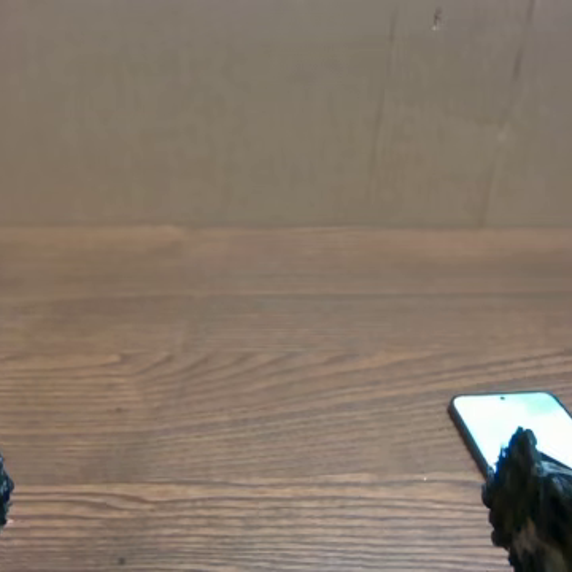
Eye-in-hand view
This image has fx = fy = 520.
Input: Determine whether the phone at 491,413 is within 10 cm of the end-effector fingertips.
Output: No
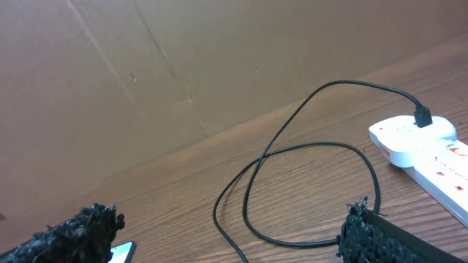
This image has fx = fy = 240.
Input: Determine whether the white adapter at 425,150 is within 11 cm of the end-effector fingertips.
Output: No
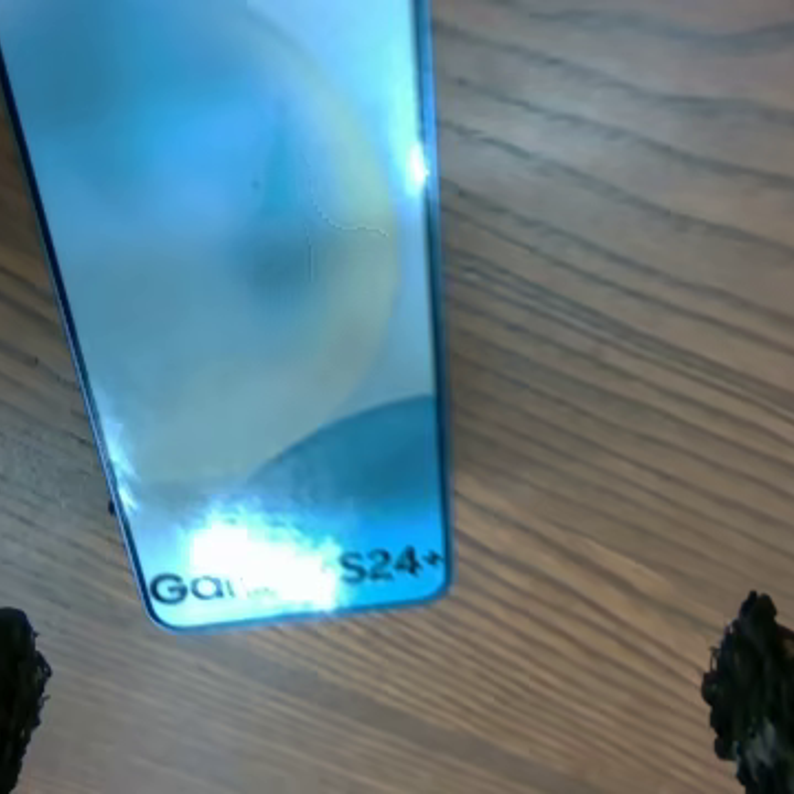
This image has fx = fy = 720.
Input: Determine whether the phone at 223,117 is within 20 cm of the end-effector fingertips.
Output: Yes
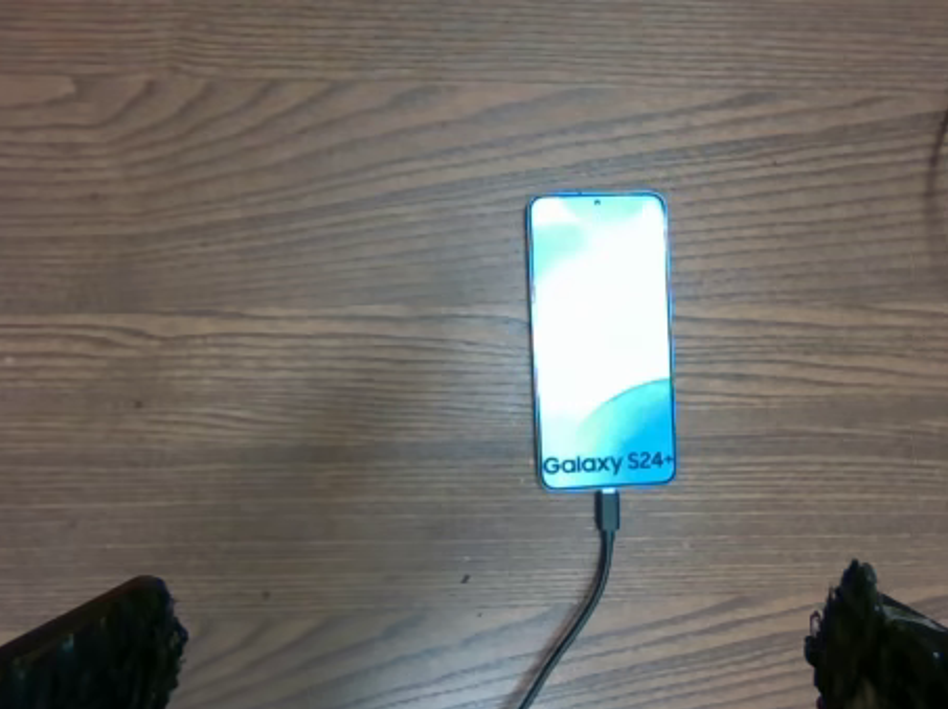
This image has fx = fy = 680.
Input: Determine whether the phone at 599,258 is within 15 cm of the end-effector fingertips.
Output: No
